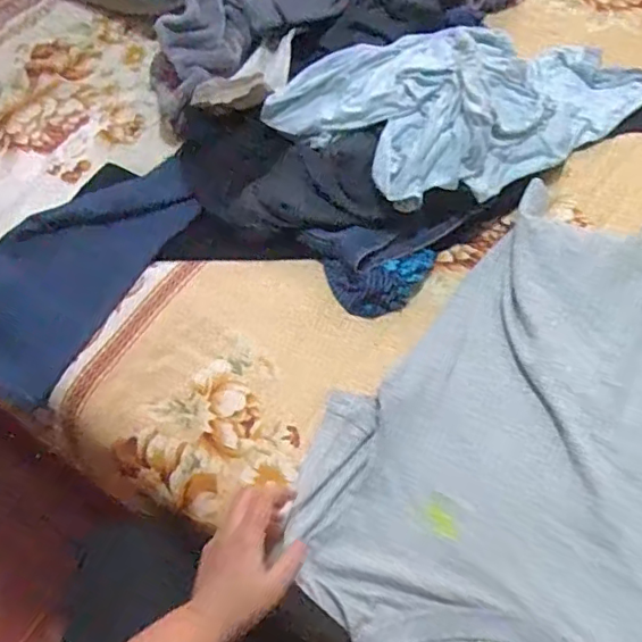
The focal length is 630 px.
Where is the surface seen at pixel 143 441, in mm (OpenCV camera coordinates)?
(-186, 126, 653)

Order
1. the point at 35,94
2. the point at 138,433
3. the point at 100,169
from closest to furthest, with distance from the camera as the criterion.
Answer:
the point at 138,433, the point at 100,169, the point at 35,94

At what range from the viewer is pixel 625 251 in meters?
0.748

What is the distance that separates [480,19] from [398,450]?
28.60 inches

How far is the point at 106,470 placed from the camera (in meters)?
0.706

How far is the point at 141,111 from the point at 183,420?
1.693 feet

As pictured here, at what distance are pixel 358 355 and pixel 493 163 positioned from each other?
31.1 cm

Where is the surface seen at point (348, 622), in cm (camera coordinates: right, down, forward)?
(2.3, 26.5, 55.9)

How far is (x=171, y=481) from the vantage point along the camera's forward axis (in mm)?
638

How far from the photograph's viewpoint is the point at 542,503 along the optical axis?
1.954 feet

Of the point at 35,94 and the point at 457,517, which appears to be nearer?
the point at 457,517

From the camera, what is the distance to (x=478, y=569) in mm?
573

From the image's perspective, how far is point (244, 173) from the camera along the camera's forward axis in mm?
819

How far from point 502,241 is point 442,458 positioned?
0.305 m

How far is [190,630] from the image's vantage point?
48.9 centimetres

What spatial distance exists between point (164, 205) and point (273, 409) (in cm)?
32.0

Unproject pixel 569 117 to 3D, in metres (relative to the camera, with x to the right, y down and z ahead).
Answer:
(0.333, -0.274, 0.861)

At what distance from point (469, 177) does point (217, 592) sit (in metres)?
0.524

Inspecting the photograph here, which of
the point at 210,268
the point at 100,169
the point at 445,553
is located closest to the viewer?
the point at 445,553

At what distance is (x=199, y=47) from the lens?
866 millimetres

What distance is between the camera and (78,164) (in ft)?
2.815

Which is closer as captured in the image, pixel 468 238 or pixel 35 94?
pixel 468 238
